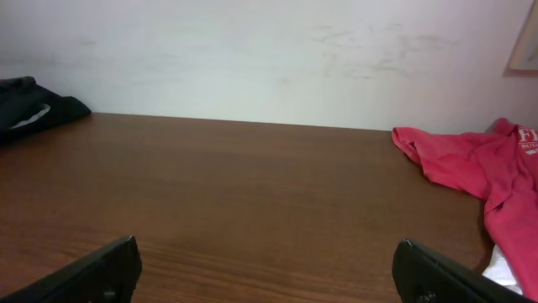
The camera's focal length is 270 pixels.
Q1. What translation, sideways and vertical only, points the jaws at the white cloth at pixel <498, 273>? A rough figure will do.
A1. right by 24 cm and down by 16 cm

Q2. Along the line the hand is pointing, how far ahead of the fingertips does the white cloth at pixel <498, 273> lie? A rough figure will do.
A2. 13 cm

